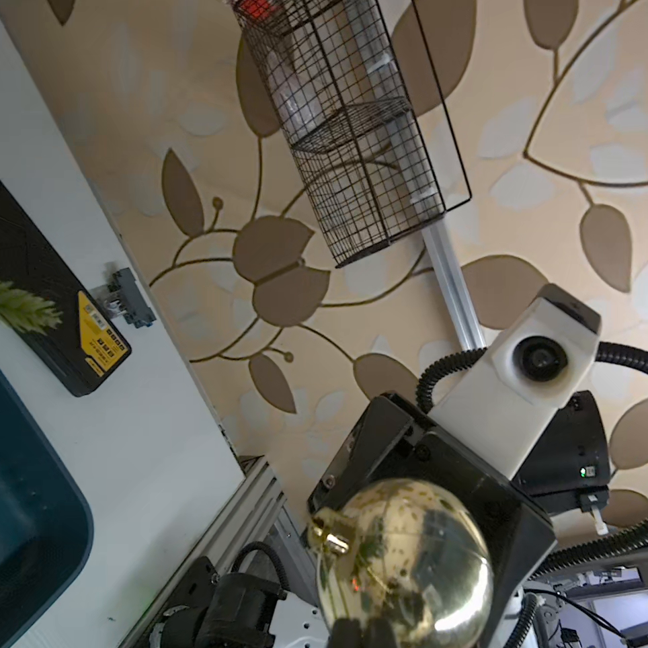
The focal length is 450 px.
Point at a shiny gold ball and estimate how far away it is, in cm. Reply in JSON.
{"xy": [402, 571], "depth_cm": 13.0}
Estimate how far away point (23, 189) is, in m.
0.51
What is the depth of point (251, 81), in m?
0.58
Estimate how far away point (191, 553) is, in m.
0.59
